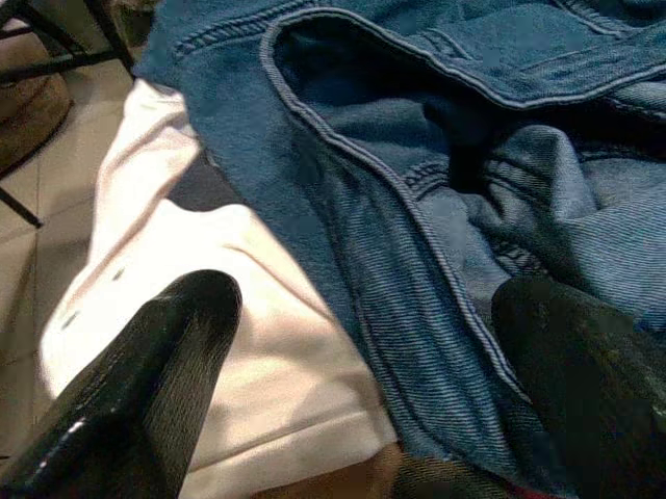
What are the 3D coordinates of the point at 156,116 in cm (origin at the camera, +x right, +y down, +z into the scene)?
(-8.5, -6.3, 20.1)

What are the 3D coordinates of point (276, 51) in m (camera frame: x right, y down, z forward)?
(-0.017, -0.057, 0.120)

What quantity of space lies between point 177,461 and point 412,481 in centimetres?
6.7

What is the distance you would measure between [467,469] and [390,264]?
0.180 feet

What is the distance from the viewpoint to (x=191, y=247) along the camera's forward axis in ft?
0.449

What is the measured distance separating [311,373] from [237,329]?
25mm

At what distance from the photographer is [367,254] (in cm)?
11.0

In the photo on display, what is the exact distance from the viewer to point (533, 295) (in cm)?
8.8

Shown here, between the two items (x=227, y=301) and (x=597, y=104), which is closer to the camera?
(x=227, y=301)

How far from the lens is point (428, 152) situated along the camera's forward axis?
150 mm

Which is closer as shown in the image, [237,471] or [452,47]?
[237,471]

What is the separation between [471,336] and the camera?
0.309 ft

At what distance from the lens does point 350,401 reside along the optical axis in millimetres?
114

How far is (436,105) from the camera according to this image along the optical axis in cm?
14.3

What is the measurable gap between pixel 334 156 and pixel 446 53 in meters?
0.081

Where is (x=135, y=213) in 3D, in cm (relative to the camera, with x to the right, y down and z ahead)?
(-8.6, -1.6, 18.2)

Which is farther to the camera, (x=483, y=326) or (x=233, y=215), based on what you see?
(x=233, y=215)

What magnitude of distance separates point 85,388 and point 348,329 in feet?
0.224

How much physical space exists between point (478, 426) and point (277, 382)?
0.052 meters

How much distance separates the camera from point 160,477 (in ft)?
0.216

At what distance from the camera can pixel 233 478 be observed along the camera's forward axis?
0.113 m
